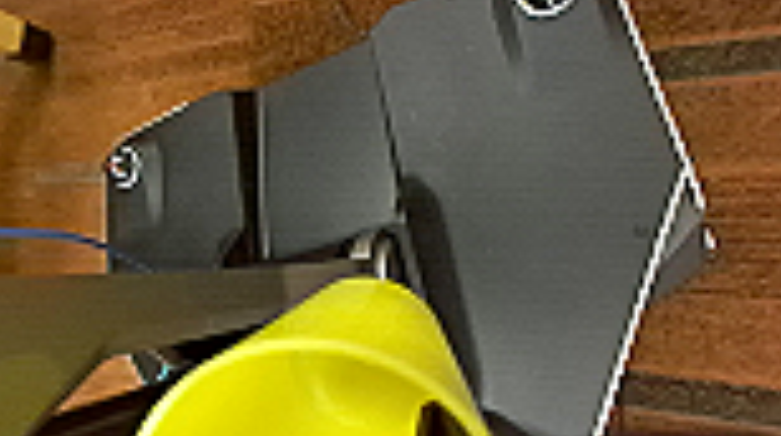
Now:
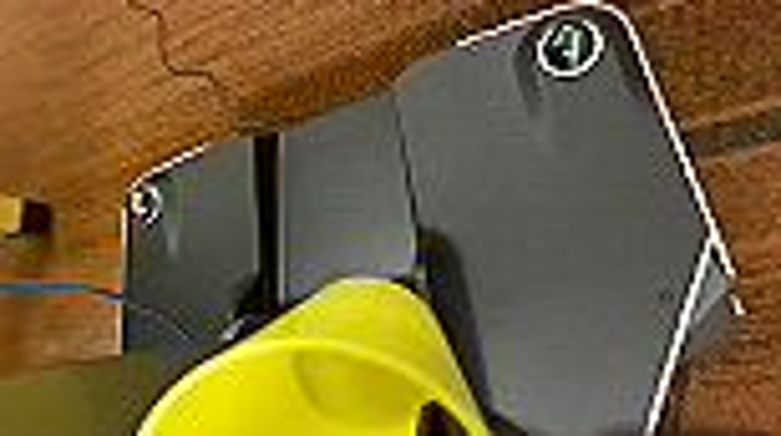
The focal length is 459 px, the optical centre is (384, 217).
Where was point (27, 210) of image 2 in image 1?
[28, 33]
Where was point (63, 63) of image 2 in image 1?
out of view
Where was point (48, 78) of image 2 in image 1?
out of view
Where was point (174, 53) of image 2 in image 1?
out of view
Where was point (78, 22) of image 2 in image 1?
out of view
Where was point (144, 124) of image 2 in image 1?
out of view
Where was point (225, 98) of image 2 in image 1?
out of view
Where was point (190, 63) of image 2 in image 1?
out of view
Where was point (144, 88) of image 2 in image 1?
out of view
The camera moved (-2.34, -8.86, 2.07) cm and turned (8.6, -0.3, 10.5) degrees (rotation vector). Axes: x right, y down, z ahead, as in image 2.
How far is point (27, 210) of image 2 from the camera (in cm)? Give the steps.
Match in image 1: (28, 33)
Lens distortion: small
With the camera's turn undone = (28, 33) rotated by (-8.6, 0.3, -10.5) degrees = (24, 173)
Disparity in y = 173 − 210 = -37 px
Pixels from centre = 173 − 217 = -44 px
Depth = (focal length × move down − pixels from centre × move ahead) ÷ disparity = (459 × (-8.86) − (-44) × 2.07) ÷ (-37) = (-4066.74 − (-91.08)) ÷ (-37) = -3975.66 ÷ (-37) = 107.5 cm
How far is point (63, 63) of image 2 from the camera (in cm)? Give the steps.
Match in image 1: out of view, so can't triangulate
Depth ≈ 116.9 cm
